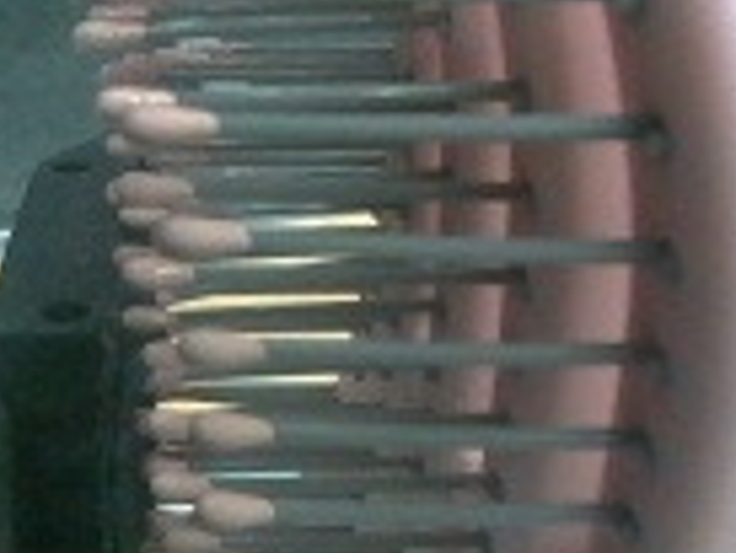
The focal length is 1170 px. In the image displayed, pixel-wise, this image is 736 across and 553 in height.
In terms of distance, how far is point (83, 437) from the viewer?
0.082 metres

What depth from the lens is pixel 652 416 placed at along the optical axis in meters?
0.065

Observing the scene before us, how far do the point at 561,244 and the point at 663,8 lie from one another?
14 millimetres

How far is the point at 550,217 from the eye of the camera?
6.6cm

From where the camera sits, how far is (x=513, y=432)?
0.220 feet

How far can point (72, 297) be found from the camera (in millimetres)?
86

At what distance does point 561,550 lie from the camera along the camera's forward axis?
0.070 meters

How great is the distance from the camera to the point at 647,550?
0.068 m

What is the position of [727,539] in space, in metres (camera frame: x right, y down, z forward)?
(0.019, 0.014, 0.066)

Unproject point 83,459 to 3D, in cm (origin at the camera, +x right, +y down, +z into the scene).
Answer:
(-2.0, 1.3, 8.2)

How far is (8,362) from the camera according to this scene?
3.19 inches

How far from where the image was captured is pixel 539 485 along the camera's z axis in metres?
0.069

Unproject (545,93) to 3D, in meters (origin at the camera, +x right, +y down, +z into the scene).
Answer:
(0.009, -0.010, 0.064)
